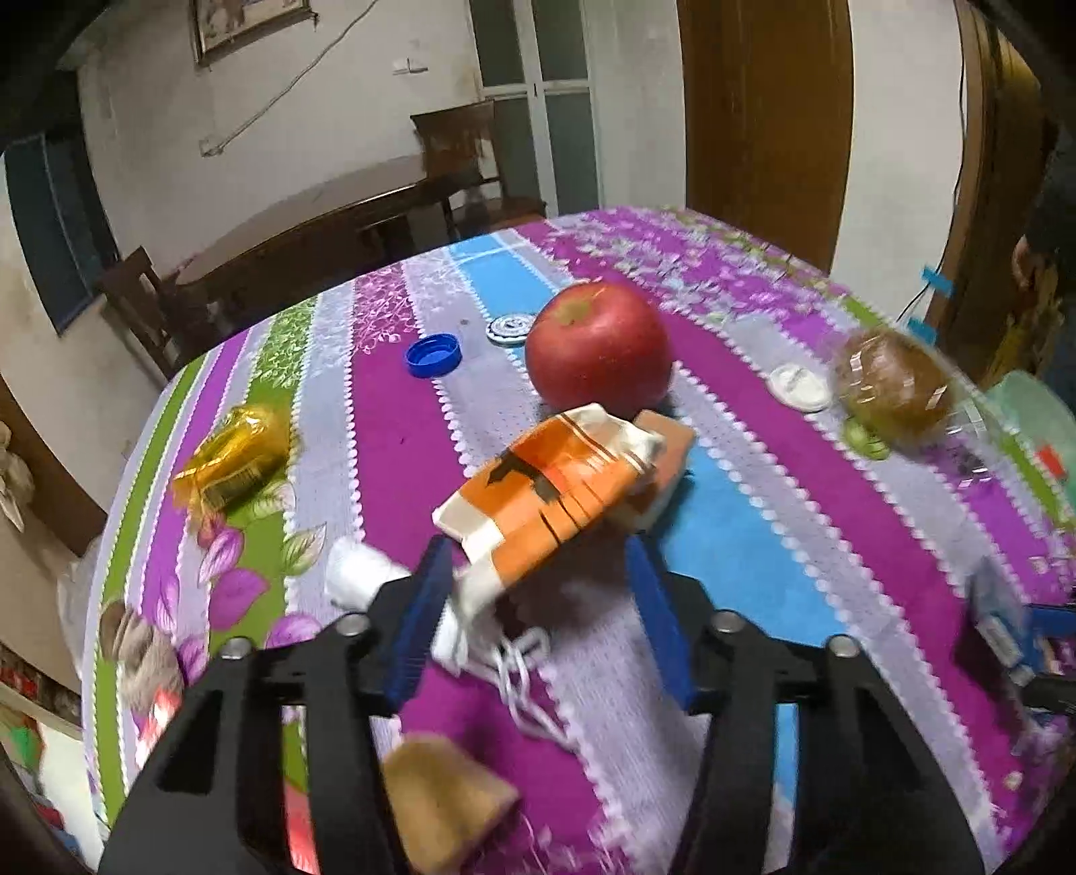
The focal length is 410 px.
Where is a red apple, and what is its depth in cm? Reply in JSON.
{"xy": [596, 344], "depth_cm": 18.7}
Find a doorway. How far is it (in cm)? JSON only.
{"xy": [562, 110], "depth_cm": 175.7}
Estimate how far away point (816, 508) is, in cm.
17.1
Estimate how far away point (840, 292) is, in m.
0.32
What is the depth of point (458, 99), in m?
1.49
